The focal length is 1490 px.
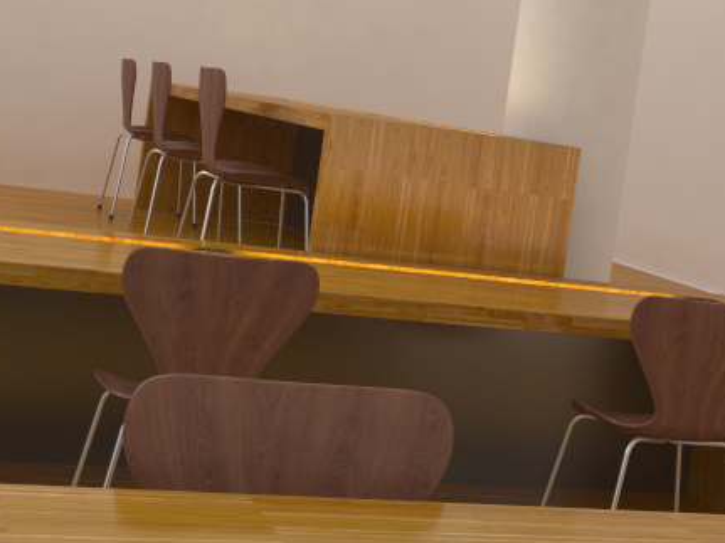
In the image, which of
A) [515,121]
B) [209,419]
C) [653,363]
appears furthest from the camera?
[515,121]

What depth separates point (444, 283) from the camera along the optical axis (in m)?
3.77

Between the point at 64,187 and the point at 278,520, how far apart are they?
20.2 ft

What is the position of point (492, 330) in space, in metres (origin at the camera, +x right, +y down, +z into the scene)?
(0.37, 0.16, 4.23)

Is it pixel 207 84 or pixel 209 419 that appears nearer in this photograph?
pixel 209 419

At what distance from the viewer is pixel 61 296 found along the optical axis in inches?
152

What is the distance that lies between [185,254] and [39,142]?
4728mm

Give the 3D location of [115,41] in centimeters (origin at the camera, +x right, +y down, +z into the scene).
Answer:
(-123, -115, 746)

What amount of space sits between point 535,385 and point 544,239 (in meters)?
0.42

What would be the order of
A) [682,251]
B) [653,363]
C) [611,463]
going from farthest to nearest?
1. [682,251]
2. [611,463]
3. [653,363]

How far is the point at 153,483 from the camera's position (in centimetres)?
170

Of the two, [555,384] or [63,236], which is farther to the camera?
[555,384]

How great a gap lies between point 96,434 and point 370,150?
104 cm

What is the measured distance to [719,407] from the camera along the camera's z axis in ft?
11.1

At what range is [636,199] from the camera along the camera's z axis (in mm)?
7680

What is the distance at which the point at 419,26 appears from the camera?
7.90 metres

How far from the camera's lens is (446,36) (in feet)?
26.1

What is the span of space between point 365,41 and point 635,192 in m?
1.62

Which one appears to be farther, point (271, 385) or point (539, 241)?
point (539, 241)

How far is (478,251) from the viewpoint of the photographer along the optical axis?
4245mm

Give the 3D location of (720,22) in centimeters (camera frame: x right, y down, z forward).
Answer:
(172, -119, 701)

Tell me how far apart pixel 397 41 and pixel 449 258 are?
384 centimetres

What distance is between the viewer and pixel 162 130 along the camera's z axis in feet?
17.9
